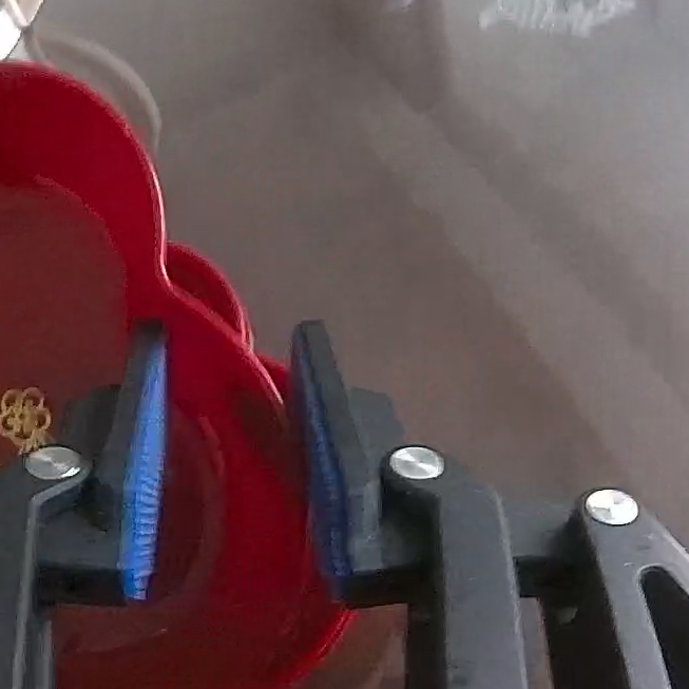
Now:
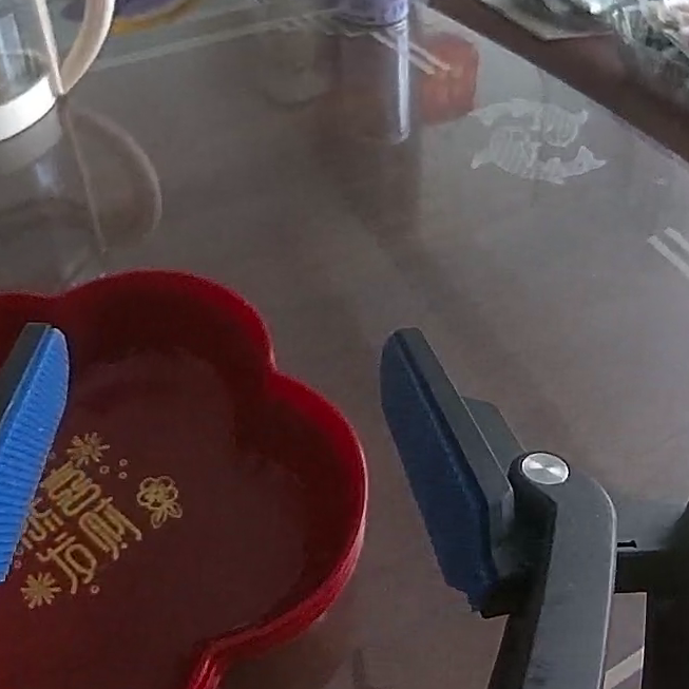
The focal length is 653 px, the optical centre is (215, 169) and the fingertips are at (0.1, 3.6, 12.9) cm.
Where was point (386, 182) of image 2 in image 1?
[406, 51]
